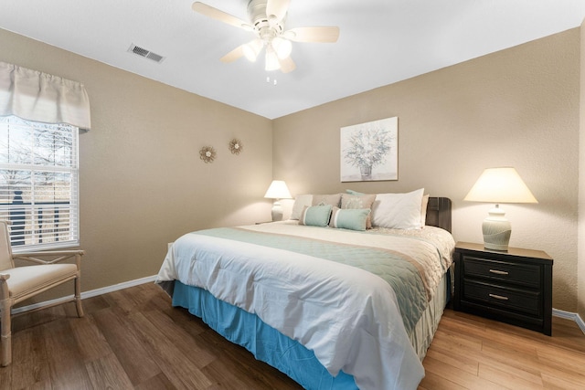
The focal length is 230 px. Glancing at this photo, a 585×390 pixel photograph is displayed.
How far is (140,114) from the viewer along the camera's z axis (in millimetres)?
2844

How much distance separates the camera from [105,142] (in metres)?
2.59

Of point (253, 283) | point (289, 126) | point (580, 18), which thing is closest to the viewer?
point (253, 283)

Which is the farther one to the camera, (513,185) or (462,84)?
(462,84)

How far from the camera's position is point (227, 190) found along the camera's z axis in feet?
12.4

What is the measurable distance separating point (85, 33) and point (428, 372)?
12.5 ft

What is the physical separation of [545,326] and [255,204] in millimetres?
3678

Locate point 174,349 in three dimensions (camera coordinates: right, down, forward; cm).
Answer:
(-83, 109, 163)

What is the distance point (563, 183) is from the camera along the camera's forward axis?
2047 mm

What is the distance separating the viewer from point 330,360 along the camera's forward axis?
3.38ft

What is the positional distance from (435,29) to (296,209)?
244 centimetres

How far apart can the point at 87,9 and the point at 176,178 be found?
183cm

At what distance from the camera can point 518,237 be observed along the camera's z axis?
222 cm

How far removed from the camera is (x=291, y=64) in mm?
2137

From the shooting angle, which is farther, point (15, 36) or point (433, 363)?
point (15, 36)

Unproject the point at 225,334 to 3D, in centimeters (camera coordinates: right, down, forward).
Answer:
(-50, 104, 172)

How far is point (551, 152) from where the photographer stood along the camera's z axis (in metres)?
2.10

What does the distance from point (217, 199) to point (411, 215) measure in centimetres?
271

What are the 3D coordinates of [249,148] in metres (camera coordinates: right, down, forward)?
(-0.76, -0.82, 4.09)

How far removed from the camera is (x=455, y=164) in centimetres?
258

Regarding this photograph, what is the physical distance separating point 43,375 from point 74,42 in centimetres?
277

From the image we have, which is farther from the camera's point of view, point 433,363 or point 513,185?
point 513,185

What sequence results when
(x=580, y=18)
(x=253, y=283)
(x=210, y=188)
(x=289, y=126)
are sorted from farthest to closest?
(x=289, y=126) > (x=210, y=188) > (x=580, y=18) > (x=253, y=283)
